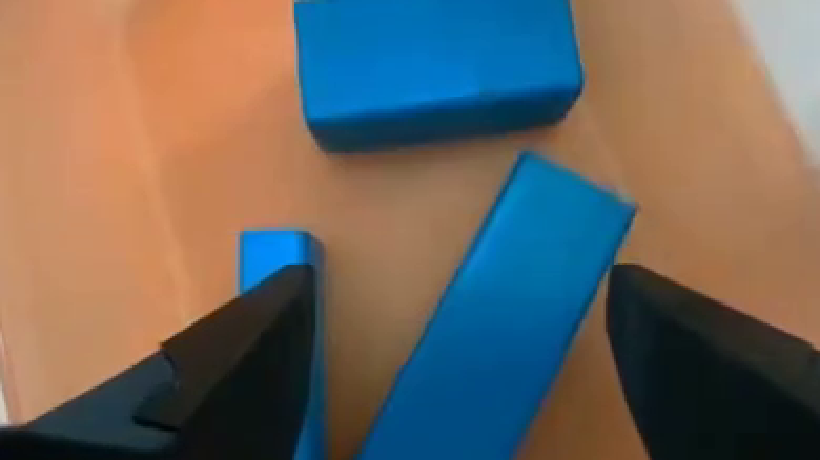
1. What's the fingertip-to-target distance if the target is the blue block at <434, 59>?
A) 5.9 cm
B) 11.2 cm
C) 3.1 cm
A
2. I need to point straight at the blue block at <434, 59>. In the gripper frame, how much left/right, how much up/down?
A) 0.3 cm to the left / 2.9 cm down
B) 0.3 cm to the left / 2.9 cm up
B
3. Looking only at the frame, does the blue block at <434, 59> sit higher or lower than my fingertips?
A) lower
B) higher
B
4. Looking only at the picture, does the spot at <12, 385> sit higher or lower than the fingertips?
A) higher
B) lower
B
